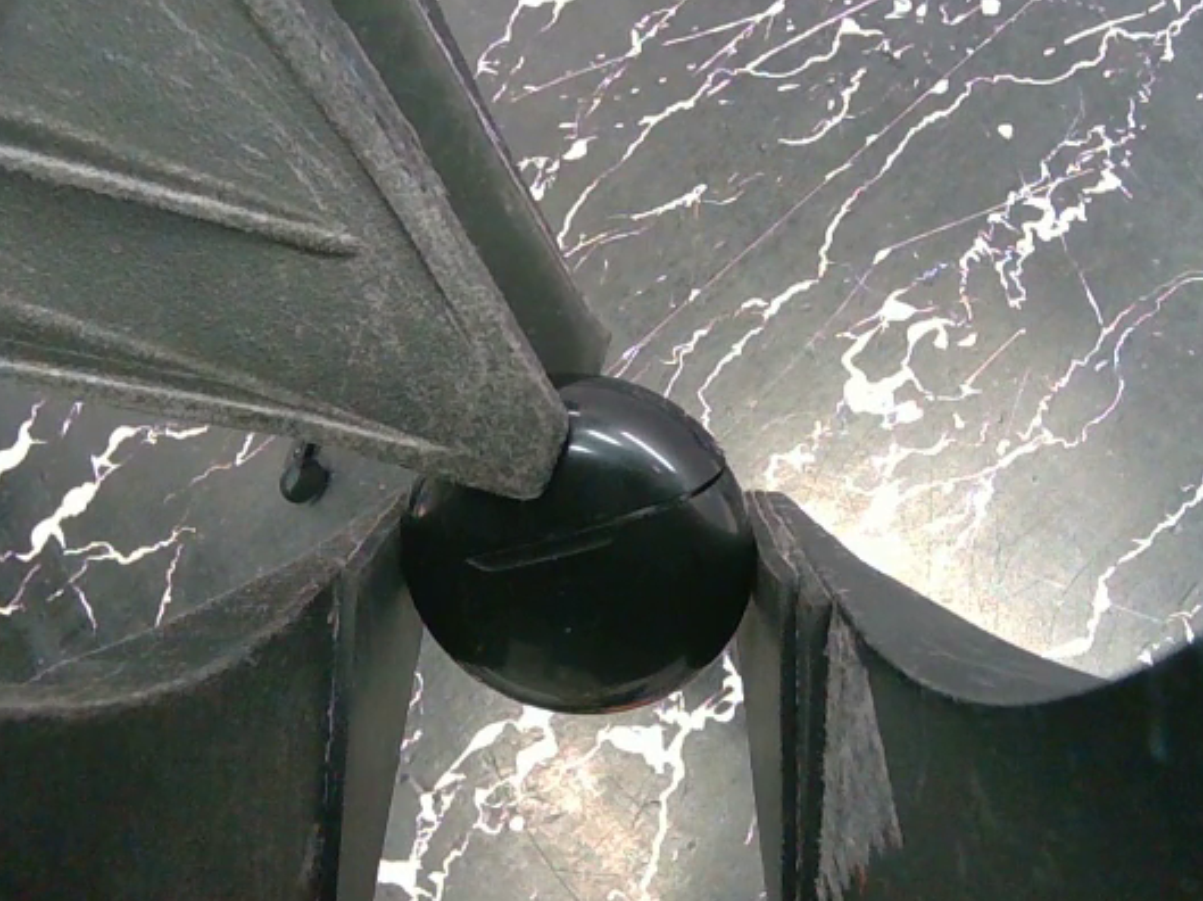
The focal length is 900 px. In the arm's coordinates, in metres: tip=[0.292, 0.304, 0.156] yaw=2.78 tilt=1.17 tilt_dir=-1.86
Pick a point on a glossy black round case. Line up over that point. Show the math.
Glossy black round case: pixel (565, 533)
Going straight down, the gripper lands at: (585, 505)
Error right in the image ≈ 0.004 m
Error up in the image ≈ -0.009 m
Image right, in the arm's axes = (cos(yaw), sin(yaw)) = (cos(2.78), sin(2.78)) = (-0.935, 0.354)
Image up, in the arm's axes = (-sin(yaw), cos(yaw)) = (-0.354, -0.935)
Move = error right × image right + error up × image up = 0.004 × (-0.935, 0.354) + (-0.009) × (-0.354, -0.935) = (-0.001, 0.010) m
Target = tip + move = (0.292, 0.304) + (-0.001, 0.010) = (0.291, 0.314) m
Distance to move = √((-0.001)² + 0.010²) = 0.010 m
Lined up already (within 0.02 m)? 0.010 < 0.02, so yes
